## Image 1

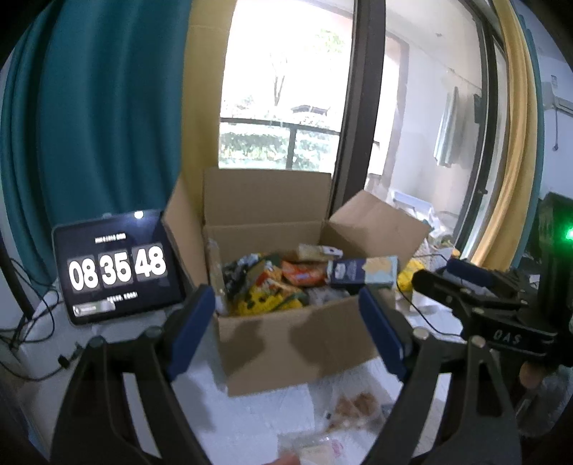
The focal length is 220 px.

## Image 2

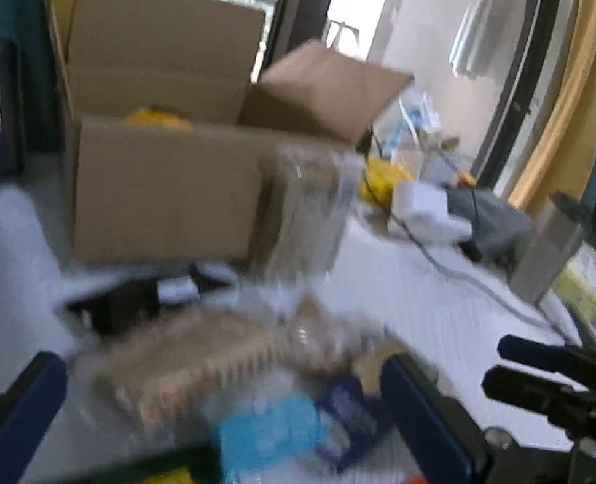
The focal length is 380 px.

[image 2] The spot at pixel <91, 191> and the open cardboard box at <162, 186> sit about 53 mm from each other.
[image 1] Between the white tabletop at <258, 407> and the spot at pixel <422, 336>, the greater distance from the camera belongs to the white tabletop at <258, 407>.
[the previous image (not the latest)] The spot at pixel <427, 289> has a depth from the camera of 132 mm.
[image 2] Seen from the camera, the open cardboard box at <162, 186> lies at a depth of 261 mm.
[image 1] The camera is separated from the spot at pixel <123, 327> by 282 mm.
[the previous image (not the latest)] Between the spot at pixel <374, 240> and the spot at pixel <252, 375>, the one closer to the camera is the spot at pixel <252, 375>.
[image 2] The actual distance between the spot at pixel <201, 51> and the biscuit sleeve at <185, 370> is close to 431 mm.
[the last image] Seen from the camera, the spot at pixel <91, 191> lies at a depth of 230 mm.
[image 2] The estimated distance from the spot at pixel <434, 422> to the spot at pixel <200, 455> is 162 mm.
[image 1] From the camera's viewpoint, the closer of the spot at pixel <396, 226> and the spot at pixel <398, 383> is the spot at pixel <398, 383>.
